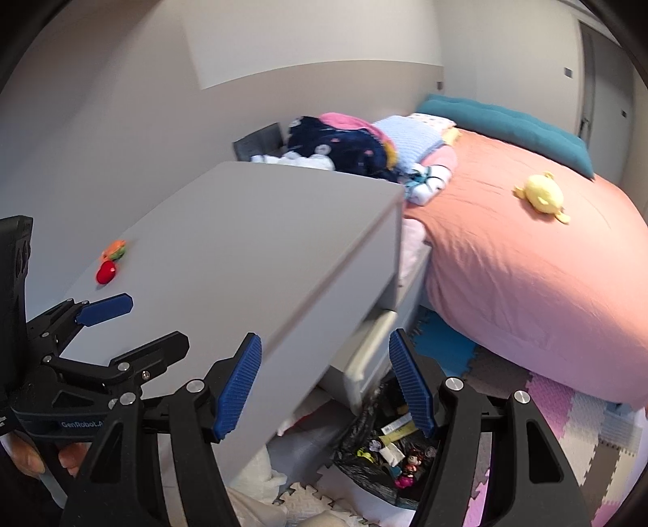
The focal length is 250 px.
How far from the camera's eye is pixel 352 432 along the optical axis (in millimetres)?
558

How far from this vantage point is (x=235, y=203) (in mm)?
389

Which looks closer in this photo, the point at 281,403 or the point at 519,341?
the point at 281,403

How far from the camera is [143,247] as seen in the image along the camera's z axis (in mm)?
359

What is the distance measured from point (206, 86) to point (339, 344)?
2.147ft

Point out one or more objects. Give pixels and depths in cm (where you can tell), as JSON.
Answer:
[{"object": "yellow plush toy", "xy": [540, 197]}, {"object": "teal cushion", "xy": [506, 125], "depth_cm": 109.3}, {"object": "black trash bag", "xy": [388, 454], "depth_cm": 63.1}, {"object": "pink cover", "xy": [526, 263], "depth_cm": 54.9}]

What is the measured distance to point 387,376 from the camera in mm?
654

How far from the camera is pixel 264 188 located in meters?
0.407

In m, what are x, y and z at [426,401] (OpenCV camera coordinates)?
(0.034, 0.043, 0.069)

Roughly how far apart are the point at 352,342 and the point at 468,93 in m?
2.680

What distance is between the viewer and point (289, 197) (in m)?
0.366

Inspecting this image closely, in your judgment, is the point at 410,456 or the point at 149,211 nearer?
the point at 149,211

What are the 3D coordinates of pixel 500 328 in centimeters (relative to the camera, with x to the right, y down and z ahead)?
(59.6, 18.7, 67.4)

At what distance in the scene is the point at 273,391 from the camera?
24.1cm

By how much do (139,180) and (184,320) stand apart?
1.370 feet

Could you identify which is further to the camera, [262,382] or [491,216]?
[491,216]

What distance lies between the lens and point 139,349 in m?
0.099

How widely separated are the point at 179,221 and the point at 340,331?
340 millimetres
